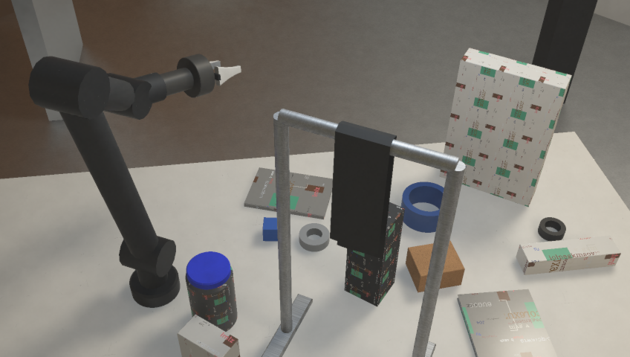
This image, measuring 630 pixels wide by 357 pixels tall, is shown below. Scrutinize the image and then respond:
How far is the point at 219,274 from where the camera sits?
1.107 m

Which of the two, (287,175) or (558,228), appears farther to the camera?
(558,228)

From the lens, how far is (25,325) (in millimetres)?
1196

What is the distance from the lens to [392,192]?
57.74 inches

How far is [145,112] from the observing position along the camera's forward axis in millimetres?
1189

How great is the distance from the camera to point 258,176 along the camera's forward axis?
148.5cm

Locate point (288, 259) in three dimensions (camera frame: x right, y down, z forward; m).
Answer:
(-0.041, 0.127, 1.050)

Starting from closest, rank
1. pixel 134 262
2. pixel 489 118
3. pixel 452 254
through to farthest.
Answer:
pixel 134 262
pixel 452 254
pixel 489 118

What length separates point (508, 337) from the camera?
117.7 centimetres

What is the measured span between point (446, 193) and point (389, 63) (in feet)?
7.346

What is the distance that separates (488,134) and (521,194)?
0.156 meters

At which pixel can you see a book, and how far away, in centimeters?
(302, 193), 144.5 centimeters

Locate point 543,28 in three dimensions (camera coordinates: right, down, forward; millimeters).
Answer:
(890, -583, 2618)

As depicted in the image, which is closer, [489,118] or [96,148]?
[96,148]

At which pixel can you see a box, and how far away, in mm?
(567, 255), 1284 mm

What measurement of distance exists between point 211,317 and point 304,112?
1.652 metres

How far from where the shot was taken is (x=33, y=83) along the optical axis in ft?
2.778

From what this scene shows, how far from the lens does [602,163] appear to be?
8.197ft

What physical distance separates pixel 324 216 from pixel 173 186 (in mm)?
342
